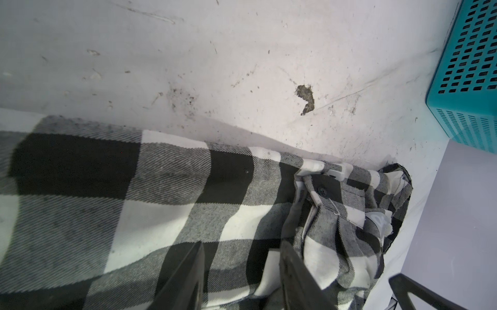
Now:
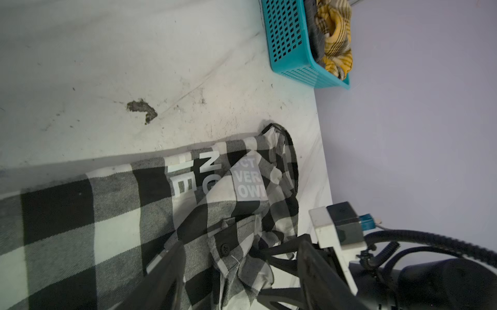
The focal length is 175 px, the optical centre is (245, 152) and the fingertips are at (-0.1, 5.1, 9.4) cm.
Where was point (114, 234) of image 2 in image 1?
[242, 219]
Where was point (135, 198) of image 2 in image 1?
[274, 194]
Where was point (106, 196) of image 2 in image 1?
[259, 182]
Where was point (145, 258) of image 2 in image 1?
[251, 253]
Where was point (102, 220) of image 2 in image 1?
[246, 205]
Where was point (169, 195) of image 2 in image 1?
[291, 201]
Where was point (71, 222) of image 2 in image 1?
[228, 196]
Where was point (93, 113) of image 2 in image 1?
[271, 84]
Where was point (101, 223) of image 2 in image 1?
[244, 206]
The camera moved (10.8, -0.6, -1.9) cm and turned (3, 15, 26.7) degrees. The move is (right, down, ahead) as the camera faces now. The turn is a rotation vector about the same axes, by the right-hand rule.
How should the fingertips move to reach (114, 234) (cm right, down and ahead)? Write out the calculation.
Same point in image 1: (242, 219)
Lens distortion: small
With the camera's turn undone = (242, 219) rotated by (-3, -15, -26.7) degrees = (231, 235)
Shift in x = 231 − 114 = 117 px
Pixels from centre = 231 − 245 = -14 px
Depth = (focal length × move right − pixels from centre × move ahead) / shift = (175 × 10.8 − (-14) × (-1.9)) / 117 = (1890 − 26.6) / 117 = 1863.4 / 117 = 15.9 cm
Right of the camera ≈ -11.9 cm
Down from the camera ≈ 7.0 cm
Offset = (right, down, depth) − fingertips = (-11.9, 7.0, 15.9) − (-0.1, 5.1, 9.4) = (-11.8, 1.9, 6.5) cm
Would closing now pinch that exact spot? no
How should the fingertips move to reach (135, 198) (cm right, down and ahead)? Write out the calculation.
Same point in image 1: (274, 194)
Lens distortion: small
With the camera's turn undone = (274, 194) rotated by (-3, -15, -26.7) degrees = (247, 195)
Shift in x = 247 − 135 = 112 px
Pixels from centre = 247 − 245 = 2 px
Depth = (focal length × move right − pixels from centre × move ahead) / shift = (175 × 10.8 − 2 × (-1.9)) / 112 = (1890 − (-3.8)) / 112 = 1893.8 / 112 = 16.9 cm
Right of the camera ≈ -10.6 cm
Down from the camera ≈ 4.2 cm
Offset = (right, down, depth) − fingertips = (-10.6, 4.2, 16.9) − (-0.1, 5.1, 9.4) = (-10.5, -0.9, 7.5) cm
Would closing now pinch that exact spot? no
